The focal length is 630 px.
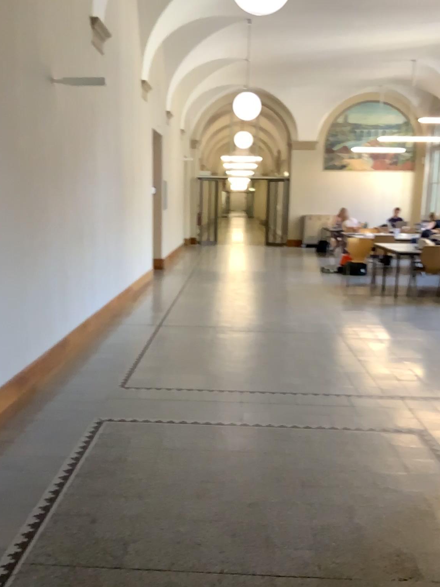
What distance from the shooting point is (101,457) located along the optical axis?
3496mm

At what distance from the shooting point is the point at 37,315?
4813 millimetres

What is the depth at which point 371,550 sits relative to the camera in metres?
2.64

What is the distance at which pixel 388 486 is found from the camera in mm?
3237

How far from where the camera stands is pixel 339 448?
372cm

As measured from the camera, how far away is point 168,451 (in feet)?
11.8

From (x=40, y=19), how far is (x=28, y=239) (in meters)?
1.70

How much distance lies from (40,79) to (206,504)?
3.40 m

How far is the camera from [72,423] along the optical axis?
4.00 meters

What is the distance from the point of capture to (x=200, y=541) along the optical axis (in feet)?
8.76

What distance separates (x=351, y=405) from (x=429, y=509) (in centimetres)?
152

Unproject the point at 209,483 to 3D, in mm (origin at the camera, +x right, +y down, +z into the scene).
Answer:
(-57, 984, 3213)

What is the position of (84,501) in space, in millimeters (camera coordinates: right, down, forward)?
(-656, 1002, 2984)

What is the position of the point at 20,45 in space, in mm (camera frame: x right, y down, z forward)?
(-1378, -1711, 4323)

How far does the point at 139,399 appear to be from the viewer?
450 cm
